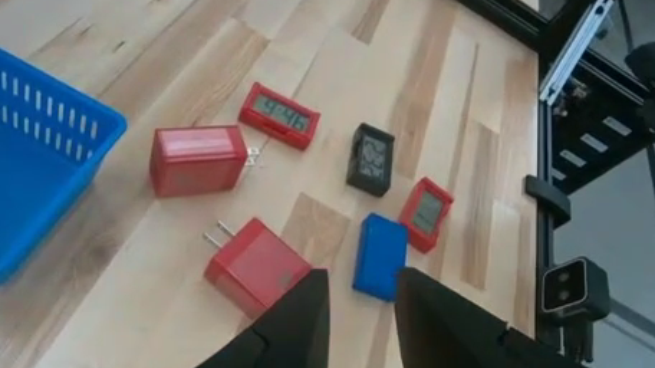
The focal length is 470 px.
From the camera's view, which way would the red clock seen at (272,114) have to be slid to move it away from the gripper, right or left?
Left
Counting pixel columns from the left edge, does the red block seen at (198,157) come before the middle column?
Yes
